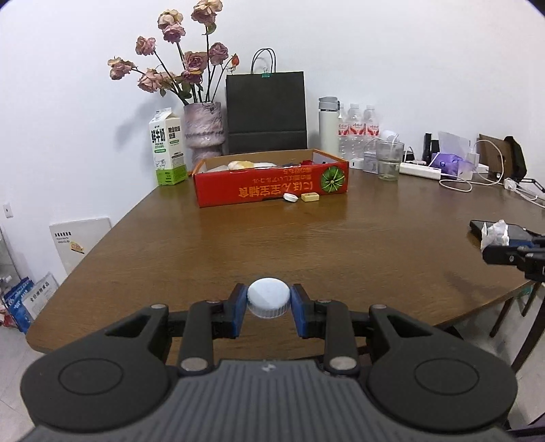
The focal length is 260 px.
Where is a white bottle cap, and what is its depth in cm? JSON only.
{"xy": [268, 301], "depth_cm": 13.8}
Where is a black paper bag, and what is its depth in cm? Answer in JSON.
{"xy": [266, 109], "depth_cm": 74.6}
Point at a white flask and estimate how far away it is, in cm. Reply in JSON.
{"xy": [329, 126], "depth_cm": 74.1}
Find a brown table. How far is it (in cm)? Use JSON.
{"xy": [307, 245], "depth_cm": 34.6}
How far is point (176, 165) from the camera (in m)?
0.713
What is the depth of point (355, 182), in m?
0.631
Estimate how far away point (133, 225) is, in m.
0.449
